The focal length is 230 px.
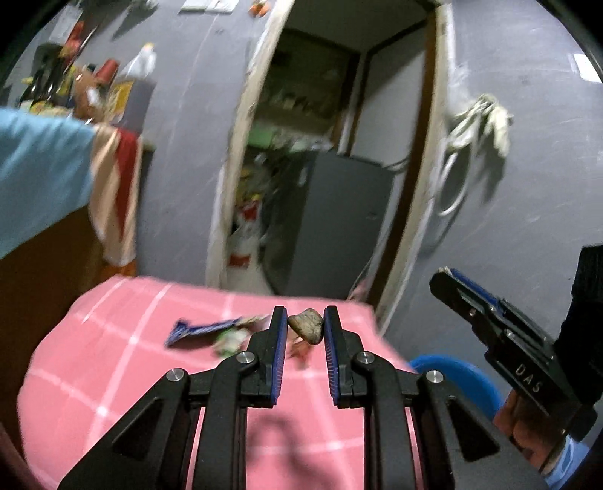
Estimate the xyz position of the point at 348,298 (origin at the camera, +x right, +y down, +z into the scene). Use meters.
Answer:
(0.256, 0.257, 1.293)

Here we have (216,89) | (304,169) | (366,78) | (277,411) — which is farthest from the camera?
(366,78)

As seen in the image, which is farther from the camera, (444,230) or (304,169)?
(304,169)

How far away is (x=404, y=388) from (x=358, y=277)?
1255mm

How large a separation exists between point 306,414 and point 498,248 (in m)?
0.79

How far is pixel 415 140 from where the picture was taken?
32.45 inches

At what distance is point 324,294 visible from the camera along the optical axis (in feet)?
4.20

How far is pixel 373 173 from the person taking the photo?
3.659 ft

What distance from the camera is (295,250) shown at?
1.11m

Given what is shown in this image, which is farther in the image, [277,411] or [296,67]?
[296,67]

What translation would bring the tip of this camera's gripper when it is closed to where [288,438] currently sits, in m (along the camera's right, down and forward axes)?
(-0.013, 0.131, 0.028)

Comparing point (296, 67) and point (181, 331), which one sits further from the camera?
point (296, 67)

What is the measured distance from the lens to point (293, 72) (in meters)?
1.53

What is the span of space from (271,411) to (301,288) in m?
1.03

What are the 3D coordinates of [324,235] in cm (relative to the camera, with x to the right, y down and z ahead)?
(10.4, -8.9, 113.8)

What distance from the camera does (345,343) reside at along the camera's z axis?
0.09 meters

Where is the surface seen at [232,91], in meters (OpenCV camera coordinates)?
(-0.191, -0.441, 0.492)

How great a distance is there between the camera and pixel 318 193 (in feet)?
3.42

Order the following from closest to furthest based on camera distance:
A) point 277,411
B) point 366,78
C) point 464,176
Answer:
point 277,411 → point 464,176 → point 366,78

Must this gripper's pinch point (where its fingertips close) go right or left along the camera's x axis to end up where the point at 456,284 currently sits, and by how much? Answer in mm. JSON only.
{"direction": "right", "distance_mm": 99}

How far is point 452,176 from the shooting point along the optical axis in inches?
30.45

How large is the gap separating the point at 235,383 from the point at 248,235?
1546mm

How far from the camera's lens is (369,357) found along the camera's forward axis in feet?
0.25

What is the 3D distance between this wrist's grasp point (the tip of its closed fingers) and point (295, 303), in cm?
27.4

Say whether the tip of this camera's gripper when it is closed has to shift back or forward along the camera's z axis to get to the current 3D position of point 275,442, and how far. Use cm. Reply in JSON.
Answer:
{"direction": "forward", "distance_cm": 2.0}

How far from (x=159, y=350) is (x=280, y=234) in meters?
1.15

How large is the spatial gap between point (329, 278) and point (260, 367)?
1186 mm
